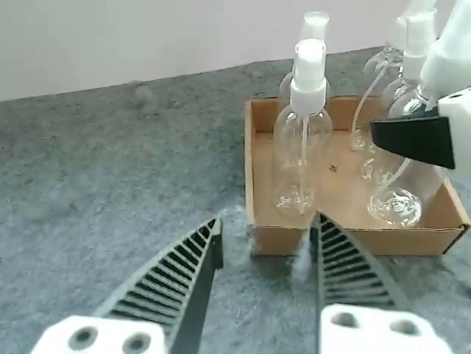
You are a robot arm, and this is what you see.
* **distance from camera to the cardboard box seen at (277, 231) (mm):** 236
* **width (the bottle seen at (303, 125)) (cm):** 3.9
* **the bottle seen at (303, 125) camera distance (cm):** 22.2
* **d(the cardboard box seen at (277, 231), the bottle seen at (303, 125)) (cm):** 7.7
